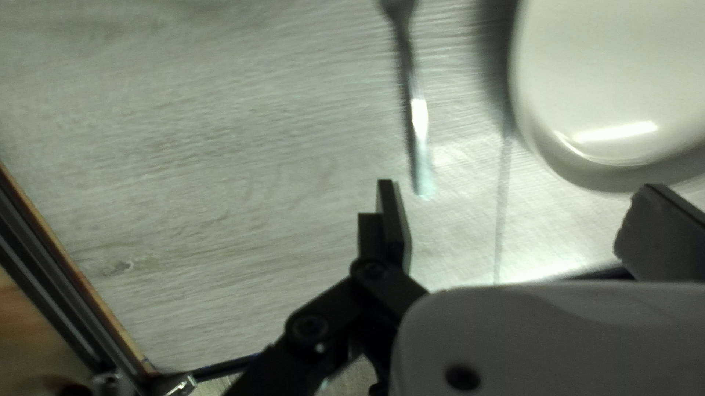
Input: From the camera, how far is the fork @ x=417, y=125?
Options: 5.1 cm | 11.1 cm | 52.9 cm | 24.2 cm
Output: 24.2 cm
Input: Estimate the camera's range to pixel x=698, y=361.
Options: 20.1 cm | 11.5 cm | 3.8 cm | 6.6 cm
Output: 6.6 cm
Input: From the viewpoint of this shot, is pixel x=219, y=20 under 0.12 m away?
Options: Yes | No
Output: No
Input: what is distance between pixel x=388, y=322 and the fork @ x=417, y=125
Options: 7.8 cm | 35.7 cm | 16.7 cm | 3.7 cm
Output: 16.7 cm
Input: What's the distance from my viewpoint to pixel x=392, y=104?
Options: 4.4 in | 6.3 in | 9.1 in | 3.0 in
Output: 9.1 in
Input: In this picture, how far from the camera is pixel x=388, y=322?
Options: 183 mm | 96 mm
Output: 96 mm
